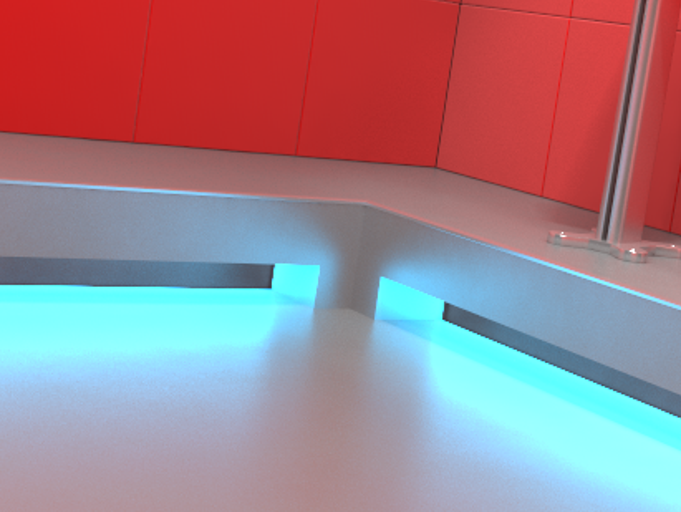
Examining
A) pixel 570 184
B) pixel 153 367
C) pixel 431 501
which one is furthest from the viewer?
pixel 570 184

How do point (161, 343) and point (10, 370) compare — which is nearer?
point (10, 370)

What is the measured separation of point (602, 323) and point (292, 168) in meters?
1.36

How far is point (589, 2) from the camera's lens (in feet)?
12.8

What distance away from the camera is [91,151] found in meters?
3.58

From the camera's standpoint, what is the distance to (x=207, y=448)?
7.26ft

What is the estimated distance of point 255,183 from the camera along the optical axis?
11.2ft

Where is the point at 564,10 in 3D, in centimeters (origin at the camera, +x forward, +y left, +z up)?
(398, -61, 67)

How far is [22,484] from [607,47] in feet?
7.70

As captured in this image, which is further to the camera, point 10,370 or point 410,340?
point 410,340

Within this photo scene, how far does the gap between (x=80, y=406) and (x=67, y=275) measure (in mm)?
926

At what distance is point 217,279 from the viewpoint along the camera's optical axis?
3.43 metres

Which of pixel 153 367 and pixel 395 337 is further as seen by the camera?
pixel 395 337

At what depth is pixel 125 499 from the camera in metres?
1.95

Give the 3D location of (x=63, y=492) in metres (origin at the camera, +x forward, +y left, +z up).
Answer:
(1.94, 0.36, -0.31)

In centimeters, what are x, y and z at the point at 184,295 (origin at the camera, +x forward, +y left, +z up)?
(329, 34, -9)

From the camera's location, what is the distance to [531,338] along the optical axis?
3.17 m

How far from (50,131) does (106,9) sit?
344 millimetres

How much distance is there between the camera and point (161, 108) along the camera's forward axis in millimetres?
3923

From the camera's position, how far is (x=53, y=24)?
372 centimetres

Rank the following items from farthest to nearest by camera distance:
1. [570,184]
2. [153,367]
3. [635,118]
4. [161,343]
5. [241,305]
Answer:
[570,184]
[241,305]
[635,118]
[161,343]
[153,367]

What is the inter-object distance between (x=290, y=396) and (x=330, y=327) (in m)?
0.62

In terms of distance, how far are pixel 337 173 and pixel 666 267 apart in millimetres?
1151
